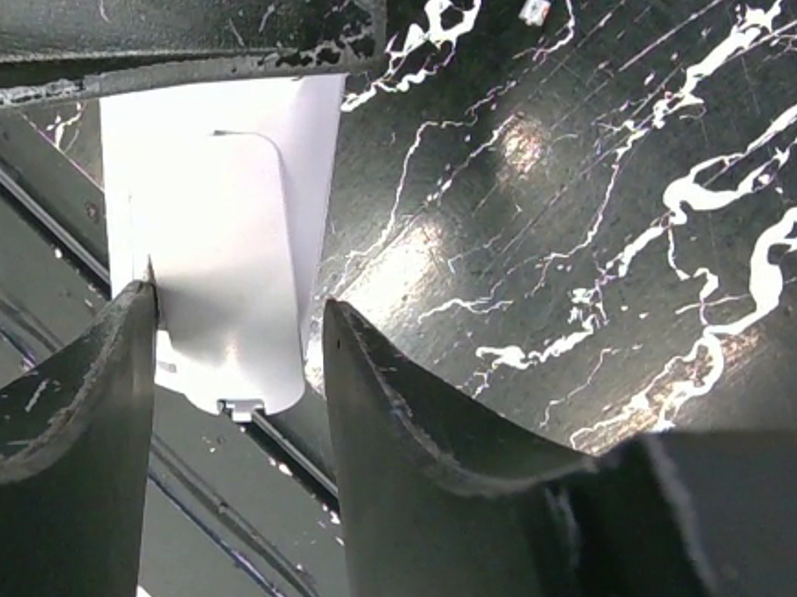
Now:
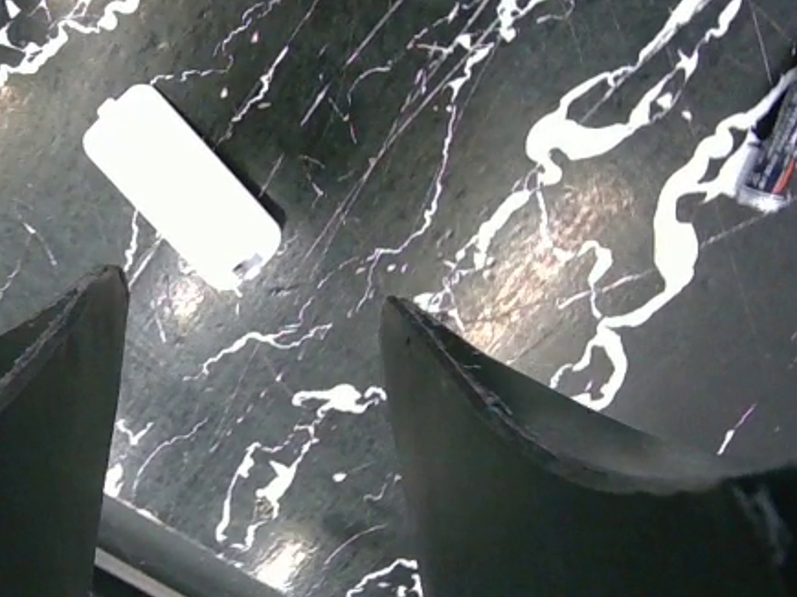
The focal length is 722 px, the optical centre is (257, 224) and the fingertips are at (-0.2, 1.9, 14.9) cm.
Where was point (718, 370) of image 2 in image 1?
[794, 378]
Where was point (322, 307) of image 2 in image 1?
[508, 288]
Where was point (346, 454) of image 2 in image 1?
[508, 398]
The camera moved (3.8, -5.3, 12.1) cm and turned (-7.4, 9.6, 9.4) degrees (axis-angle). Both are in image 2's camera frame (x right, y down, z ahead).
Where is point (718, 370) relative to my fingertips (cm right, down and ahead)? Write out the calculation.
In image 1: (794, 378)
Lens distortion: small
With the camera's turn undone = (794, 378) rotated by (7.4, -9.6, -9.4) degrees = (630, 202)
Shift in y = 202 − 370 = -168 px
Pixels from centre = 202 − 224 = -22 px
Depth = (focal length × move down − pixels from centre × move ahead) / shift = (722 × (-5.3) − (-22) × 12.1) / (-168) = (-3826.6 − (-266.2)) / (-168) = -3560.4 / (-168) = 21.2 cm
Right of the camera ≈ 13.8 cm
Down from the camera ≈ 4.3 cm
From the fingertips = (right, down, depth) − fingertips = (13.8, 4.3, 21.2) − (-0.2, 1.9, 14.9) = (14.0, 2.4, 6.3) cm
Between the fingers? no
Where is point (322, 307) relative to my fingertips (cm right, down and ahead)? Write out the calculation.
In image 1: (508, 288)
Lens distortion: small
With the camera's turn undone = (508, 288) rotated by (7.4, -9.6, -9.4) degrees = (378, 164)
Shift in y = 164 − 307 = -143 px
Pixels from centre = 164 − 224 = -60 px
Depth = (focal length × move down − pixels from centre × move ahead) / shift = (722 × (-5.3) − (-60) × 12.1) / (-143) = (-3826.6 − (-726)) / (-143) = -3100.6 / (-143) = 21.7 cm
Right of the camera = (x − centre x) × depth / focal length = (322 − 257) × 21.7 / 722 = 2.0 cm
Down from the camera = (y − centre y) × depth / focal length = (307 − 224) × 21.7 / 722 = 2.5 cm
From the fingertips = (right, down, depth) − fingertips = (2.0, 2.5, 21.7) − (-0.2, 1.9, 14.9) = (2.2, 0.6, 6.8) cm
Between the fingers? no
